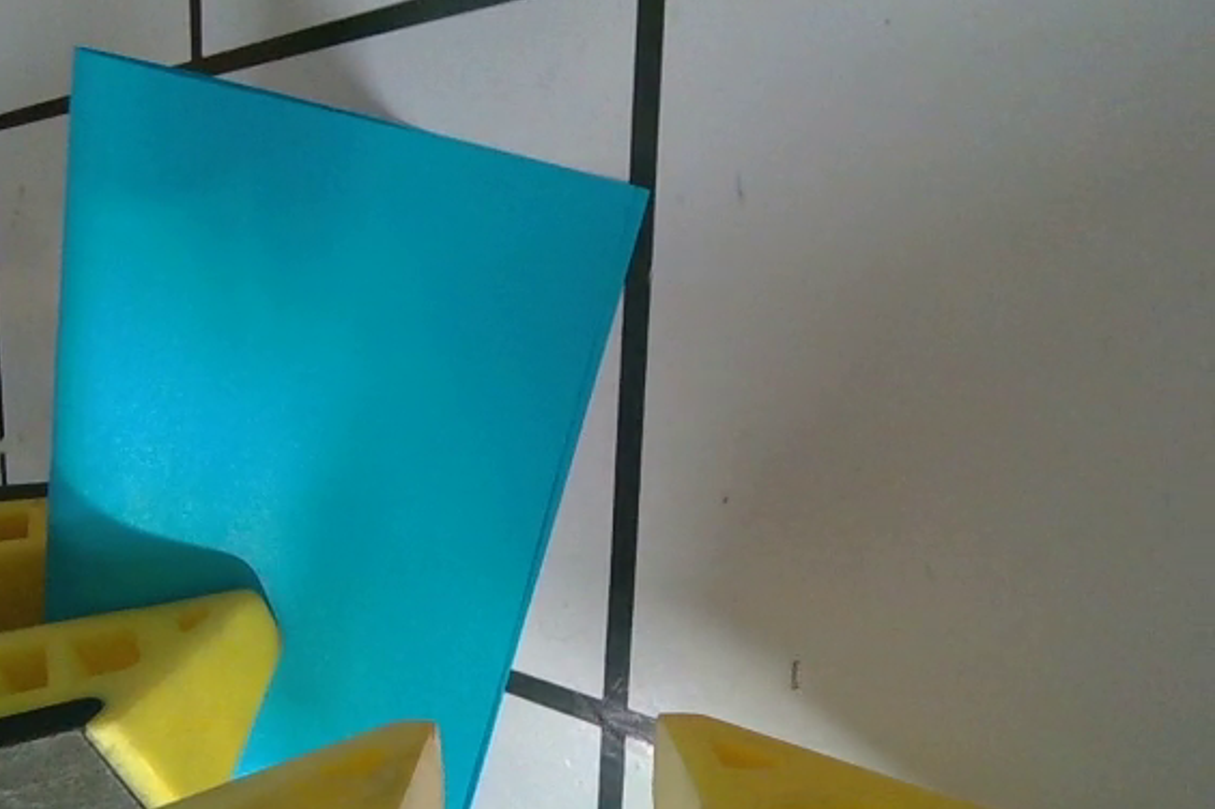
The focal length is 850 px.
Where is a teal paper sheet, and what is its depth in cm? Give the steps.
Pixel: (334, 325)
Opposite edges: (56, 395), (548, 536)
Span in pixels = sqrt((548 - 56)^2 + (536 - 395)^2) = 512 px
True span ≈ 7.9 cm
Distance = focal length * true span / span in pixels = 850 * 7.9 / 512 = 13.1 cm
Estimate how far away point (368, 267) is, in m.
0.12
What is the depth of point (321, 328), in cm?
12.4
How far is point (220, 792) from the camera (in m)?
0.07
